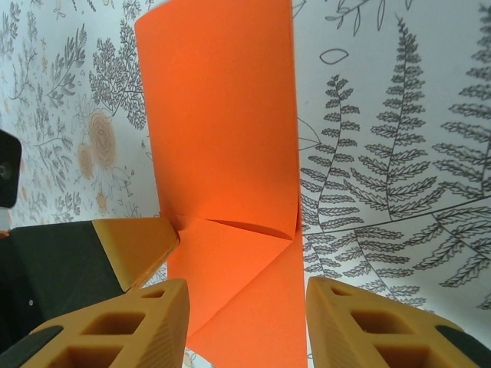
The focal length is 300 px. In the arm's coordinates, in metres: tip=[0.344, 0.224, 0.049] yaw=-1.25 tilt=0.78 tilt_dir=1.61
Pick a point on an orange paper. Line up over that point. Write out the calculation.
Orange paper: at (217, 57)
Going straight down, the gripper lands at: (308, 253)
Gap right in the picture ≈ -0.047 m
Gap up in the picture ≈ 0.076 m
Picture right, in the arm's axes = (cos(yaw), sin(yaw)) = (cos(-1.25), sin(-1.25)) = (0.315, -0.949)
Picture up, in the arm's axes = (-sin(yaw), cos(yaw)) = (0.949, 0.315)
Move = gap right * picture right + gap up * picture up = -0.047 * (0.315, -0.949) + 0.076 * (0.949, 0.315) = (0.057, 0.069) m
Target = tip + move = (0.344, 0.224) + (0.057, 0.069) = (0.401, 0.293) m
Distance to move = sqrt(0.057^2 + 0.069^2) = 0.089 m
Lined up before the move (within 0.02 m)? 0.089 >= 0.02, so no
